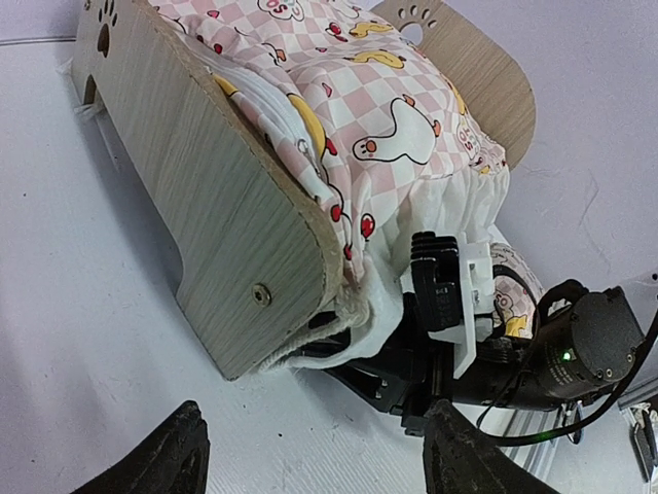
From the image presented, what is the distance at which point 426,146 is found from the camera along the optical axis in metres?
0.20

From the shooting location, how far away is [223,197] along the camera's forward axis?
170 millimetres

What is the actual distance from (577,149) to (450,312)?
2.006ft

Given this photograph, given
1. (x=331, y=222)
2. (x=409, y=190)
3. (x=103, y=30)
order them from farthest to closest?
(x=103, y=30)
(x=409, y=190)
(x=331, y=222)

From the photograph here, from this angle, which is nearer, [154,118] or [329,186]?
[329,186]

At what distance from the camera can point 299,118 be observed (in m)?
0.15

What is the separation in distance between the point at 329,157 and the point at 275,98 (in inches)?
1.51

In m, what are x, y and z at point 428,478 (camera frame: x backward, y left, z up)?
(-0.083, -0.031, -0.069)

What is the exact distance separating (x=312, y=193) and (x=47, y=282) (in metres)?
0.20

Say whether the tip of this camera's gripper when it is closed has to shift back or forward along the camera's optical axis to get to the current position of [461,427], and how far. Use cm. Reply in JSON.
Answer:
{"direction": "back", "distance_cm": 1.9}

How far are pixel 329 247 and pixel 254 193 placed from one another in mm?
43

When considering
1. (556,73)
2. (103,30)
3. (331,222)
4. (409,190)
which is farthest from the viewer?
(556,73)

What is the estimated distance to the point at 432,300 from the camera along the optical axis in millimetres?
173

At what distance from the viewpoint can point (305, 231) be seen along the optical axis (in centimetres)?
14.1

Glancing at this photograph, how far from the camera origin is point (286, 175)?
0.486 feet

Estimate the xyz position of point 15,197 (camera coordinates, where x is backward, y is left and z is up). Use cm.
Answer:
(-20.6, 24.5, 3.6)

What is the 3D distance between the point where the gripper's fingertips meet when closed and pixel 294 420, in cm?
16.1

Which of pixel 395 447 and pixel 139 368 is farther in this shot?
pixel 395 447

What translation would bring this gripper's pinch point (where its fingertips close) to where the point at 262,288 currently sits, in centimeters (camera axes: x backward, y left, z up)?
(-7.6, 2.7, 3.0)

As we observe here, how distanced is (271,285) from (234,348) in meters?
0.07

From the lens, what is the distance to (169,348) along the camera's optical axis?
0.22 metres

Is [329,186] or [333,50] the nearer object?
[329,186]

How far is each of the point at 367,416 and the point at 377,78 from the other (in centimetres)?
25.2

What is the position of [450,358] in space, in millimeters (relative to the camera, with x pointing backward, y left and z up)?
(-198, -80, -72)

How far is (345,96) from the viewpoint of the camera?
7.11 inches

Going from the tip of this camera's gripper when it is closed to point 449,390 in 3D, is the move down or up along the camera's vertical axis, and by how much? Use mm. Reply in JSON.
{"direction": "down", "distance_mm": 39}

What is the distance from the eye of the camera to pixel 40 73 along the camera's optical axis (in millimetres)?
286
